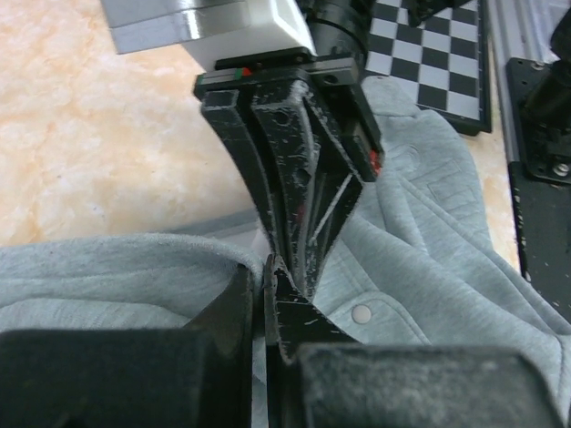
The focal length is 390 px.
From where this photo was taken, how far away is the snap button near column 362, row 313? (Unit: cm) Number only. 31.9
Give the depth of point column 535, row 62 relative to the camera. (Unit: cm) Number only. 53.6
Is point column 401, row 255 nearer to the point the photo was taken from than point column 186, row 228? Answer yes or no. yes
Determine whether point column 429, row 139 is located at a distance greater than 20 centimeters from the camera. Answer yes or no. yes
How far back from the lens is point column 549, row 90? (Unit: cm) Number only. 44.6
Point column 465, row 212 or point column 240, row 158: which one is farther away from the camera? point column 465, row 212
